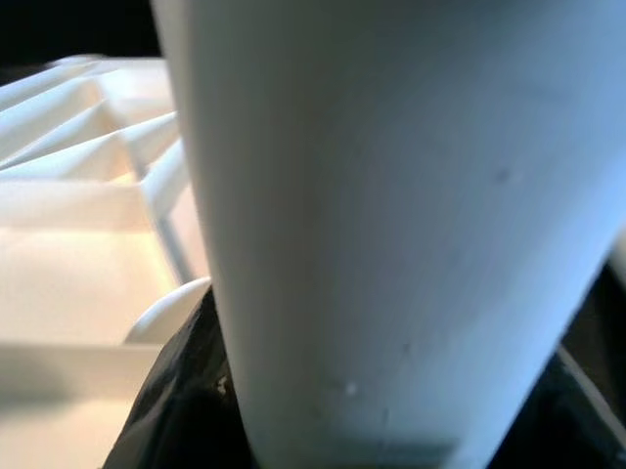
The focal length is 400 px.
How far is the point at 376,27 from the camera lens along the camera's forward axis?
40 millimetres

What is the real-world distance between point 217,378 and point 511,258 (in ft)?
0.146

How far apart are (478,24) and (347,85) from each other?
0.014 m

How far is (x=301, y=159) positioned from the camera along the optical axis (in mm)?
46

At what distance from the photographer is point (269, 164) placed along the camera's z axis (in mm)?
48

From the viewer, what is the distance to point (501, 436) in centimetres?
5.8

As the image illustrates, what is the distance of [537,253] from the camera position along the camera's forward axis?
5.0 cm

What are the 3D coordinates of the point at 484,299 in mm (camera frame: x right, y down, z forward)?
(23, 9, 51)

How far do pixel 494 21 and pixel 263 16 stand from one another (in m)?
0.024

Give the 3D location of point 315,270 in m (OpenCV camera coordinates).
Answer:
(0.000, 0.005, 0.051)

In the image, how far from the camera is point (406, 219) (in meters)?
0.047

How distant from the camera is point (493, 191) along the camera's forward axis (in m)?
0.046

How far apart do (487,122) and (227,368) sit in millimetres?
49

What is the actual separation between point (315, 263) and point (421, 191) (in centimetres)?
1.6

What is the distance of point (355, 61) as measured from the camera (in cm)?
4.2

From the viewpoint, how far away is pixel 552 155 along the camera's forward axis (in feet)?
0.146

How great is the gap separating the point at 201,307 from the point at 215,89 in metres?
0.039

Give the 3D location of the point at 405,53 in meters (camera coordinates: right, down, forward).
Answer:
(0.010, -0.018, 0.041)
